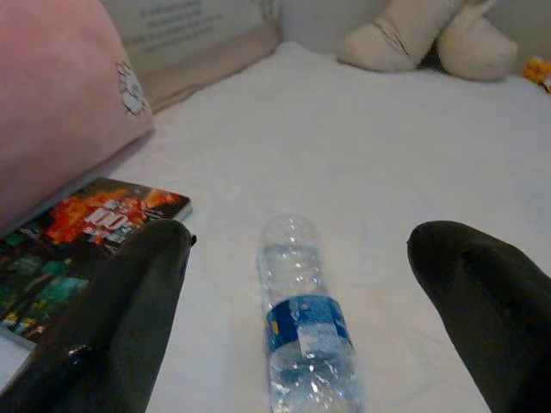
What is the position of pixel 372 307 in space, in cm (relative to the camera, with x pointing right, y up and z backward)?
(8.5, -9.0, -30.5)

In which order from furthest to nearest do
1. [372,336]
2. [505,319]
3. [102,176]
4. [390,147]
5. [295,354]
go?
[390,147] → [102,176] → [372,336] → [295,354] → [505,319]

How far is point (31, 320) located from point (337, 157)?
431 mm

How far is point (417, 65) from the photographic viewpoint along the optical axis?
3.347ft

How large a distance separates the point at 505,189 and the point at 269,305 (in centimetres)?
40.1

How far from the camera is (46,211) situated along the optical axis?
1.285ft

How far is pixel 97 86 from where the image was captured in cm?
42.3

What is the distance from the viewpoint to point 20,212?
368 millimetres

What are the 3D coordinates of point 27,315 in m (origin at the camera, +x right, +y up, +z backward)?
(-0.199, -0.089, -0.281)

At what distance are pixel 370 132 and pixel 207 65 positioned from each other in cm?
44.6

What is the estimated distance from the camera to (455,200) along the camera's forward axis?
0.462 metres

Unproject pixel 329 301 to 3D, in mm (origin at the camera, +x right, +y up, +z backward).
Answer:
(40, -71, -254)

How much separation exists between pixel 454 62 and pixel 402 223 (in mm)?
777

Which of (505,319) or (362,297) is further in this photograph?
(362,297)

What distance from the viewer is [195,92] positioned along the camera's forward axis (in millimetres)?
776

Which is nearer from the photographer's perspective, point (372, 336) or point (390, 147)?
point (372, 336)

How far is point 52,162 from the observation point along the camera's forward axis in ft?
1.242

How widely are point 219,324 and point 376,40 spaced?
96.0 cm

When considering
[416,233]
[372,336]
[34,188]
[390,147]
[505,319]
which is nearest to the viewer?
[505,319]

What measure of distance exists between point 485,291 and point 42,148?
41.4 centimetres

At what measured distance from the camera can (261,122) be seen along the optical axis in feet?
2.116

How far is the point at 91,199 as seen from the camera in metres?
0.412
